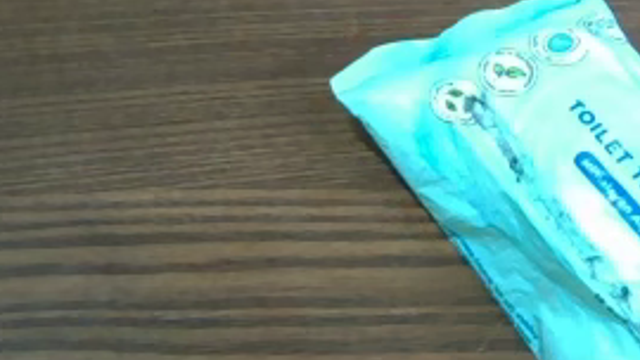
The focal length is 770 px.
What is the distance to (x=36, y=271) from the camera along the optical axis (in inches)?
7.69

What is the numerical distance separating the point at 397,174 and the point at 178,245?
66 millimetres

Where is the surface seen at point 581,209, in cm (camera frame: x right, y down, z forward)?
(6.1, 0.7, 18.9)

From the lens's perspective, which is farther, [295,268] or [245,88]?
[245,88]

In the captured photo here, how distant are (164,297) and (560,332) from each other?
9.8 centimetres

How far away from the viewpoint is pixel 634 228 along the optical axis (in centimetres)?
18.5

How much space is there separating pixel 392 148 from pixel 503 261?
0.135 ft

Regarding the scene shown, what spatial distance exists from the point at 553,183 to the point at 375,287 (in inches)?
2.08

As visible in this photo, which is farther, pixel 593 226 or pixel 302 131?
pixel 302 131

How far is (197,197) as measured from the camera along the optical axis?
0.212 meters

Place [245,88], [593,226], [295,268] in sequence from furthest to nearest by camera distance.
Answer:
1. [245,88]
2. [295,268]
3. [593,226]

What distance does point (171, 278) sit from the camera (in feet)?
0.660

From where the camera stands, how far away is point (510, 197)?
0.645 ft

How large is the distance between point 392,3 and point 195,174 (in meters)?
0.090

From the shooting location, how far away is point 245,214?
21.3cm

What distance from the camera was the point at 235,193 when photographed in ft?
0.706

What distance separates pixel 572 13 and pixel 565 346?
0.088 metres

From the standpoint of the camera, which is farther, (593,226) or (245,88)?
(245,88)

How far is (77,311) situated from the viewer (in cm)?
19.3

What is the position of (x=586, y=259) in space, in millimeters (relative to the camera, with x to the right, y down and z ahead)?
(61, 18, 187)

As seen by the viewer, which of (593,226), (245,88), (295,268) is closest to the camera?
(593,226)

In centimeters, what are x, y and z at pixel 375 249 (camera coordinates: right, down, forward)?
(1.5, 1.9, 21.5)

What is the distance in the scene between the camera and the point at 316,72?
0.237 metres
